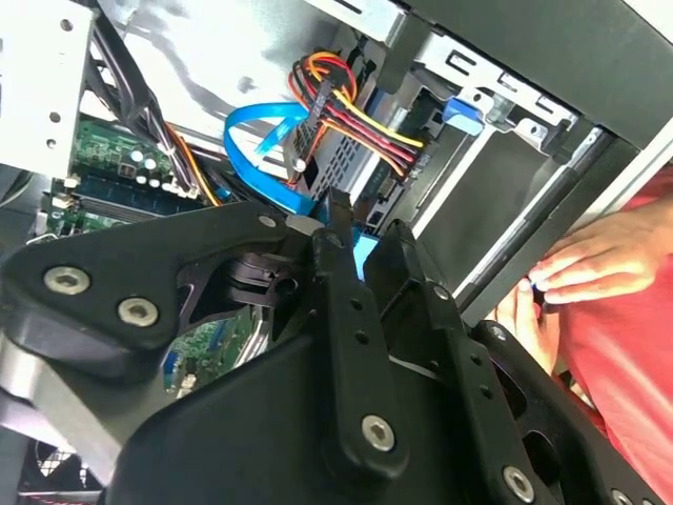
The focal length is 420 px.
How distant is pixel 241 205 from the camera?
0.376 feet

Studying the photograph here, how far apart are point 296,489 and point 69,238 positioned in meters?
0.061

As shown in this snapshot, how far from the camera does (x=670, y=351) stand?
56.5 centimetres

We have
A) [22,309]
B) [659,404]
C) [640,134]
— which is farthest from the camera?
[659,404]

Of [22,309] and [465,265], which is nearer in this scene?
[22,309]

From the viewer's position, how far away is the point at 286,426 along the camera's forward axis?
69mm

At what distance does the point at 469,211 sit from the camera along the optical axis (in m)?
0.265

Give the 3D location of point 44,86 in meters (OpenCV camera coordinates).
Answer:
(-0.093, -0.052, 0.131)

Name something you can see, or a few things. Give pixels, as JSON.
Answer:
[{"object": "blue cable", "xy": [260, 109]}]

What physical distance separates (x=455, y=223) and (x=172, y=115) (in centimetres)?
21.6

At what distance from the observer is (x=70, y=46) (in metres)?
0.126

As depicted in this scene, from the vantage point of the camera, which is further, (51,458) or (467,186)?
(51,458)

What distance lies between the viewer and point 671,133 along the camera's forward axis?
0.421 metres

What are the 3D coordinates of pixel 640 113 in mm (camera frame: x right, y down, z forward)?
(130, -58, 175)

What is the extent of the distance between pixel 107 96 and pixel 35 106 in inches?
2.86

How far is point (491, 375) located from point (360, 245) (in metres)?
0.121

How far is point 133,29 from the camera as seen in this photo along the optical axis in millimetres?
265

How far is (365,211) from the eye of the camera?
205 millimetres
